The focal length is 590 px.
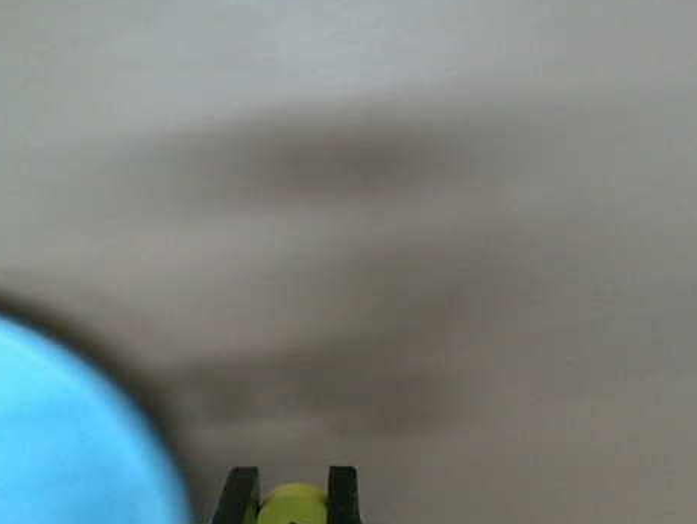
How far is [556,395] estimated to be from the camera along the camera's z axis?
0.244 metres

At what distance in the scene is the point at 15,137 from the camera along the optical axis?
0.208 m

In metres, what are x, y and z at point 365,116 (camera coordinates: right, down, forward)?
(0.006, -0.052, 0.212)

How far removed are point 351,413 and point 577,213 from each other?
11.9 centimetres

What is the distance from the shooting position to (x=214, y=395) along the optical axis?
0.237 metres

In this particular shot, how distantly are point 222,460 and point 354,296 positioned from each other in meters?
0.091

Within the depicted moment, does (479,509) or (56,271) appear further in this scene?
(479,509)

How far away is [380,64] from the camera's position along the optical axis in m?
0.207

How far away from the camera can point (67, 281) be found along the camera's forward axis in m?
0.222

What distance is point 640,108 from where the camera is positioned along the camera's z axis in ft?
0.704

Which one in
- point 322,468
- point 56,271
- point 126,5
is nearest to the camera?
point 126,5

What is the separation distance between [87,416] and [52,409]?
0.015m

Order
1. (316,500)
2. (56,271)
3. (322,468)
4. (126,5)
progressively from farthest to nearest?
(322,468)
(56,271)
(126,5)
(316,500)

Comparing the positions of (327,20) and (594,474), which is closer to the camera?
(327,20)

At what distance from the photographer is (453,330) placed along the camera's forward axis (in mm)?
234

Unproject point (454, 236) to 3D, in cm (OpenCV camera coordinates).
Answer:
(4.0, -1.0, 22.4)

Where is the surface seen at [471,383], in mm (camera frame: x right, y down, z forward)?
(50, 50, 241)

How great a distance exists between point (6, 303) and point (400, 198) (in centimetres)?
15.7

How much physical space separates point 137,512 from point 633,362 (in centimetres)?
21.3

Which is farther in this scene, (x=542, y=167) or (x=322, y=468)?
(x=322, y=468)

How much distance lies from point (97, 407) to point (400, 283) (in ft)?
0.416

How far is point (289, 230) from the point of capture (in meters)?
0.221

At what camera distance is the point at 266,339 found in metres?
0.232
